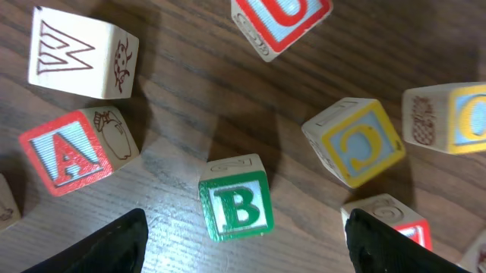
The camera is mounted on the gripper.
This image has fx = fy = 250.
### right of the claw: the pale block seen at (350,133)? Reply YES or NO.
YES

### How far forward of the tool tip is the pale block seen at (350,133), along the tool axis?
approximately 2.4 centimetres

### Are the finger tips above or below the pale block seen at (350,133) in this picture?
below

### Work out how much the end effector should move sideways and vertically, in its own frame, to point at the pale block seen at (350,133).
4.6 centimetres to the right and 2.7 centimetres up

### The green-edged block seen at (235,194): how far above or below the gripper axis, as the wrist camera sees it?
0.3 centimetres up

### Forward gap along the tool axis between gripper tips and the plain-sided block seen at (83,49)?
approximately 2.7 centimetres

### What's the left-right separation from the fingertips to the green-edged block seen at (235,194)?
0.3 centimetres to the left

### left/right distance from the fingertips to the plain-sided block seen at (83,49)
6.0 centimetres to the left

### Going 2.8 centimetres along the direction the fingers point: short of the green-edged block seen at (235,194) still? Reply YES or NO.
NO

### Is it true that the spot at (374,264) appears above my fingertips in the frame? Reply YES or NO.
NO

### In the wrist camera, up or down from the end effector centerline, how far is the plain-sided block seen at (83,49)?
6.1 centimetres up

